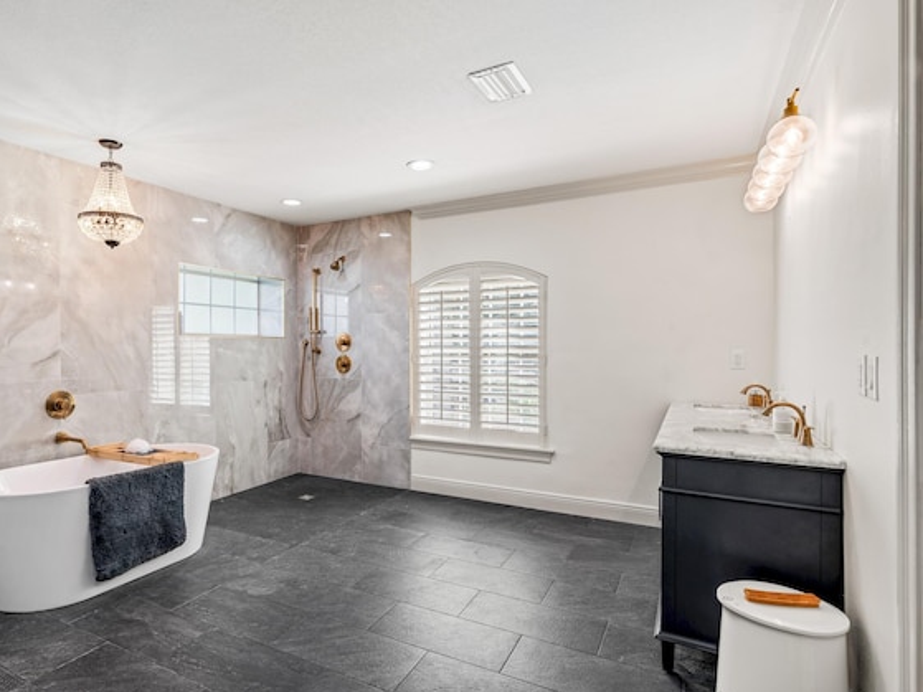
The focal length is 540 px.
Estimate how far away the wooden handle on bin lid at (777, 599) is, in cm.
173.5
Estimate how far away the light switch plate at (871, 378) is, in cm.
152.2
